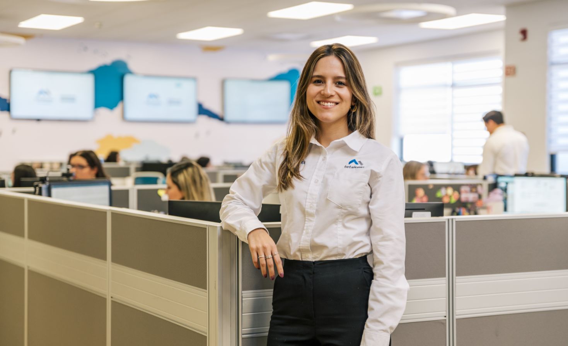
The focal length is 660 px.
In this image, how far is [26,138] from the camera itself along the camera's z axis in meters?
10.1

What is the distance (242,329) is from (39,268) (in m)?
1.50

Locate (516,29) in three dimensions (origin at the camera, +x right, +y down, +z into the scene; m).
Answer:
(2.69, -1.65, 7.59)

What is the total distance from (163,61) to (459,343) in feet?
31.9

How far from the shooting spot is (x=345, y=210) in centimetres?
160

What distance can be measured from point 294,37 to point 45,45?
12.8 ft

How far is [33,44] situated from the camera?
10141 millimetres

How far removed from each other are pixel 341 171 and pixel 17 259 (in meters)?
2.16

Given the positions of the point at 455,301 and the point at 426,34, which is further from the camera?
the point at 426,34

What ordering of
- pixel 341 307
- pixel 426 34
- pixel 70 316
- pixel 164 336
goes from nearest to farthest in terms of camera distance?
pixel 341 307, pixel 164 336, pixel 70 316, pixel 426 34

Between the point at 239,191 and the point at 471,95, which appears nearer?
the point at 239,191

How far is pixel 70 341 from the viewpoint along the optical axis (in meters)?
2.65

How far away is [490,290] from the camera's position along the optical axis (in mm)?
2096

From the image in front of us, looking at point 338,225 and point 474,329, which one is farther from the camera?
point 474,329

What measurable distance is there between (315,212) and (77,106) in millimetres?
9492

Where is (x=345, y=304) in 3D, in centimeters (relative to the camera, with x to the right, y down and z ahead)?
(15, 31, 157)

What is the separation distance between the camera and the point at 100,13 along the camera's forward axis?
8.23 metres

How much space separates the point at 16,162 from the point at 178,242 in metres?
8.87

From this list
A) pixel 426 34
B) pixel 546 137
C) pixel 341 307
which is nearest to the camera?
pixel 341 307

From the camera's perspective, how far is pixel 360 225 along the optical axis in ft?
5.30

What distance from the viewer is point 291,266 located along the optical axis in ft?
5.37

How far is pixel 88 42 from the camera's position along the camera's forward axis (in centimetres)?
1052

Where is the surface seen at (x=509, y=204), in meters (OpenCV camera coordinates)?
(1.51, 0.21, 4.38)
